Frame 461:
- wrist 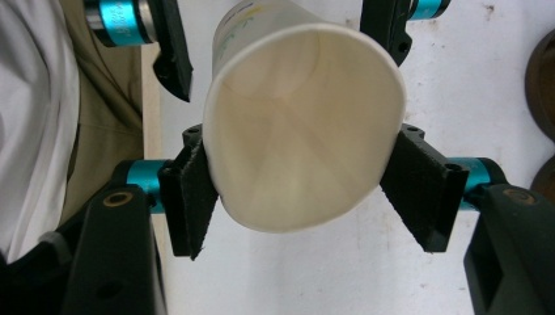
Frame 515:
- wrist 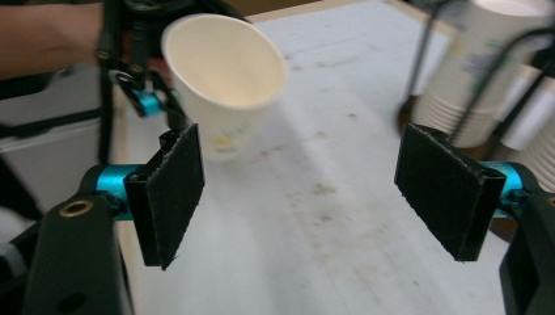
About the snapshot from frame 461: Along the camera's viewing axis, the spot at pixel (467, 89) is 22.4 cm out.
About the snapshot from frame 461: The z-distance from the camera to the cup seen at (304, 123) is 12.0 cm.
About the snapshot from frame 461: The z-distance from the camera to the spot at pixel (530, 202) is 6.2 cm.
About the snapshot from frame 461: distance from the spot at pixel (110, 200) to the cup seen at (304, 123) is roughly 7.8 cm
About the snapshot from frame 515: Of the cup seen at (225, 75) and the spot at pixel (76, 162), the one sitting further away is the spot at pixel (76, 162).
